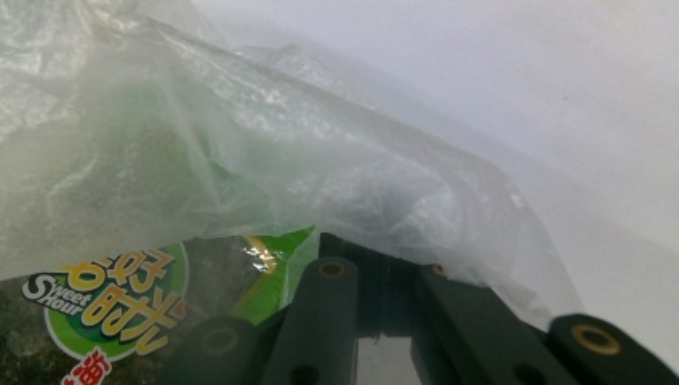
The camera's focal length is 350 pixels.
depth of the packet at (112, 302): 119 millimeters
nearer to lens (point (333, 210) / point (369, 103)): point (333, 210)
dist point (369, 103) to the packet at (112, 302): 129 millimeters
distance between point (333, 210) and point (454, 170): 50 millimeters
camera depth of point (454, 170): 132 millimeters
